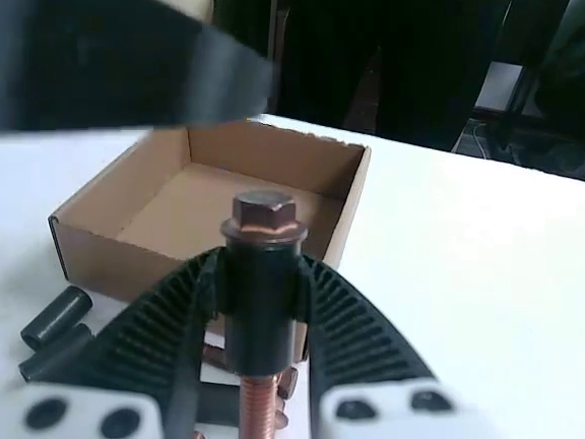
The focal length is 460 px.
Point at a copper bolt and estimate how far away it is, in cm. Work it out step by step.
Pixel: (257, 390)
Endpoints: (239, 406), (275, 407)
Span in the image = √((275 - 239)² + (407 - 406)²) = 36 px
Actual span ≈ 1.1 cm
Depth = focal length · actual span / span in the image = 460 · 1.1 / 36 = 14.1 cm
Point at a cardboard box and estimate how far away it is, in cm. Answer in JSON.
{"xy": [155, 207], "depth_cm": 34.0}
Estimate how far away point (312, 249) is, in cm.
31.4
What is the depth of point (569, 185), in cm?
40.4
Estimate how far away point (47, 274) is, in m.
0.281
